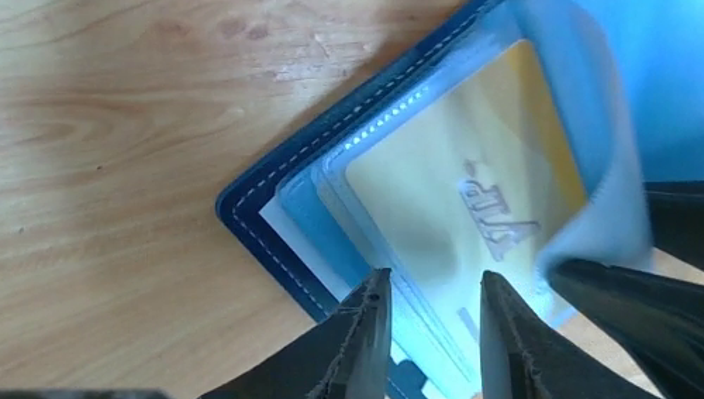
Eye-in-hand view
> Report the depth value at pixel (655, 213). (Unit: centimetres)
16.6
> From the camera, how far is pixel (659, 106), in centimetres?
16.1
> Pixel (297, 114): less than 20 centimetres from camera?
Yes
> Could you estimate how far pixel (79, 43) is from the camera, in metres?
0.120
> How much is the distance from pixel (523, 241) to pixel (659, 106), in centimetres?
5.5
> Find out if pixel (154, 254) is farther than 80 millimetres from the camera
Yes
